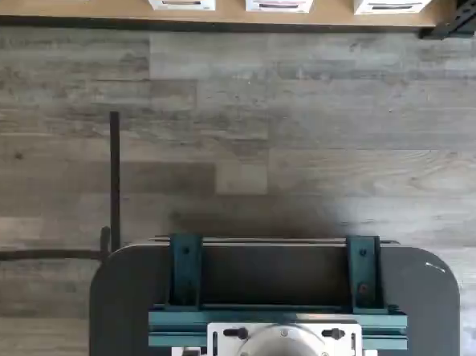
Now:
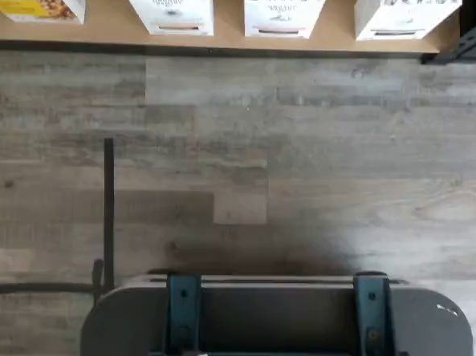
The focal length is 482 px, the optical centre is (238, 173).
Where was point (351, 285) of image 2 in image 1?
[344, 244]
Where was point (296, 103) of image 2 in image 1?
[296, 77]
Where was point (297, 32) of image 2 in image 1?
[297, 6]
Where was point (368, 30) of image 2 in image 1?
[365, 4]
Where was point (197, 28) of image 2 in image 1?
[199, 2]
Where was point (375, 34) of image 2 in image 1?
[372, 8]
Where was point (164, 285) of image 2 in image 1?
[168, 243]
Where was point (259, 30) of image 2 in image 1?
[260, 5]
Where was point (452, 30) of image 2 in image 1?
[448, 3]
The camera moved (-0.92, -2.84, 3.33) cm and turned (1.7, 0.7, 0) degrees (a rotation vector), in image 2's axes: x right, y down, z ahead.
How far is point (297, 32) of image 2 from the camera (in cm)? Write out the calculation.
Match in image 1: (297, 6)
Lens distortion: small
With the camera's turn undone = (297, 6) rotated by (-1.7, -0.7, 0) degrees = (290, 22)
Shift in y = 22 - 32 = -10 px
Pixels from centre = 22 - 173 = -151 px
Depth = (focal length · move down - pixels from centre · move ahead) / shift = (482 · (-2.84) - (-151) · 3.33) / (-10) = (-1368.88 - (-502.83)) / (-10) = -866.05 / (-10) = 86.6 cm
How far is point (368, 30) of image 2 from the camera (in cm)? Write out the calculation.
Match in image 1: (365, 4)
Lens distortion: small
With the camera's turn undone = (365, 4) rotated by (-1.7, -0.7, 0) degrees = (358, 20)
Shift in x = 358 - 368 = -10 px
Pixels from centre = 358 - 238 = 120 px
Depth = (focal length · move right - pixels from centre · move ahead) / shift = (482 · (-0.92) - 120 · 3.33) / (-10) = (-443.44 - 399.6) / (-10) = -843.04 / (-10) = 84.3 cm
